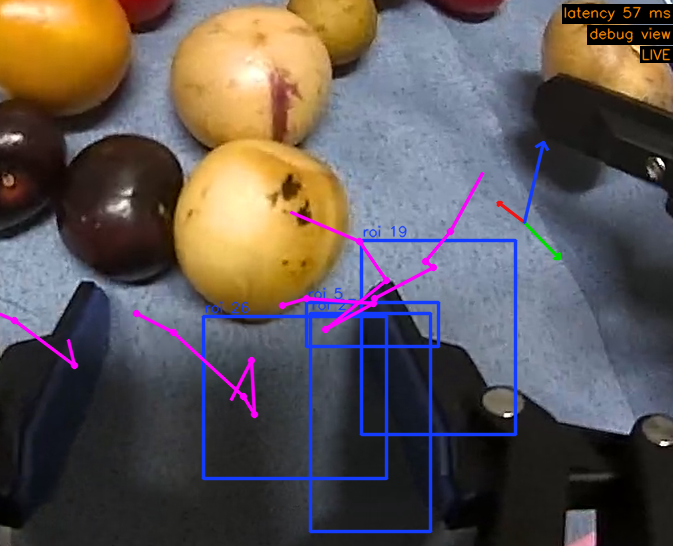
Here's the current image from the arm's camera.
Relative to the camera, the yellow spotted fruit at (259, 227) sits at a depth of 10.1cm.
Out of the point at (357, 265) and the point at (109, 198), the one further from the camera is the point at (357, 265).
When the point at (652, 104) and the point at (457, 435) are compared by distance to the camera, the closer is the point at (457, 435).
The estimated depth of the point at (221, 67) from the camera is 11.7cm.
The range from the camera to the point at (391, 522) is 11.9cm.
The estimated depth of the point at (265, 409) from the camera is 12.1cm.
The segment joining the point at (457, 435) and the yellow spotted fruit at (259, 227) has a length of 5.0cm.
